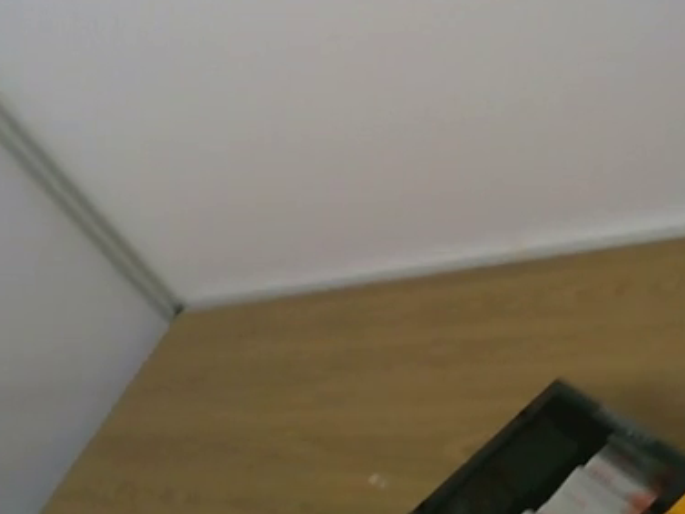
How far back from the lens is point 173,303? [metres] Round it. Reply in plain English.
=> Relative to the camera, point 173,303 sits at a depth of 1.06 meters.
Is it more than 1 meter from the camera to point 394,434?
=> No.
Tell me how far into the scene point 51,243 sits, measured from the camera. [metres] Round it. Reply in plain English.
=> Relative to the camera, point 51,243 sits at a depth of 0.95 meters.
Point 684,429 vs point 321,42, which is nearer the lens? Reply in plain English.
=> Between point 684,429 and point 321,42, the one closer to the camera is point 684,429.
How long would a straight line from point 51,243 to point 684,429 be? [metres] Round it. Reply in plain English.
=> As the crow flies, point 51,243 to point 684,429 is 0.79 meters.
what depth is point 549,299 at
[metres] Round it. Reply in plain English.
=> In this image, the depth of point 549,299 is roughly 0.64 meters.
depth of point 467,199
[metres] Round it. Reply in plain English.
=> The range from the camera to point 467,199 is 0.72 meters.
